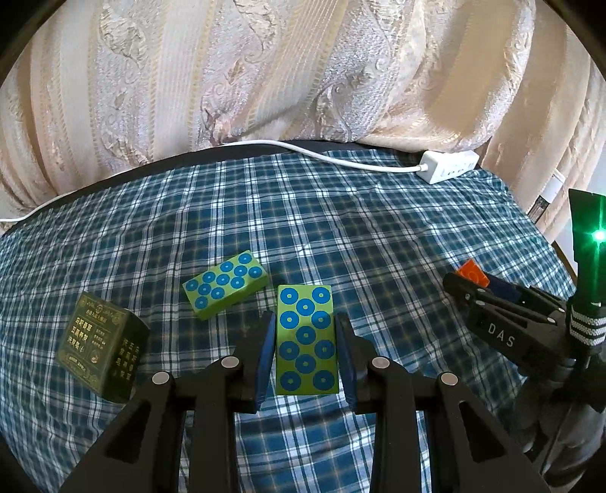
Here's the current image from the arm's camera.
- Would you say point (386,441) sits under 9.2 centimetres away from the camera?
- yes
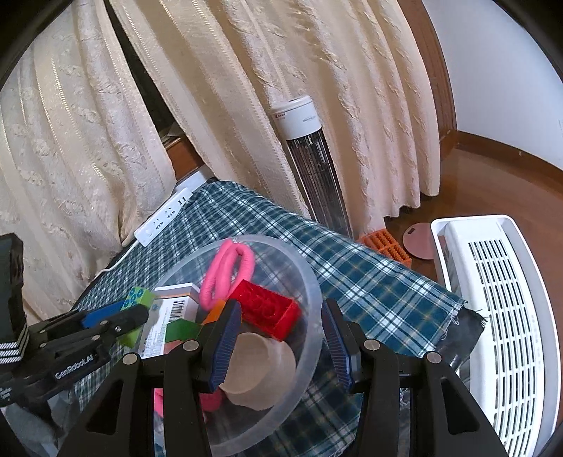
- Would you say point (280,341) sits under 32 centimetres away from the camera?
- yes
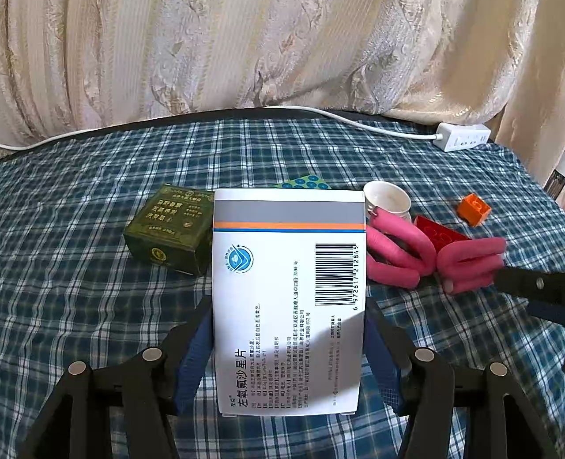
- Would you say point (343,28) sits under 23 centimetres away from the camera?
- no
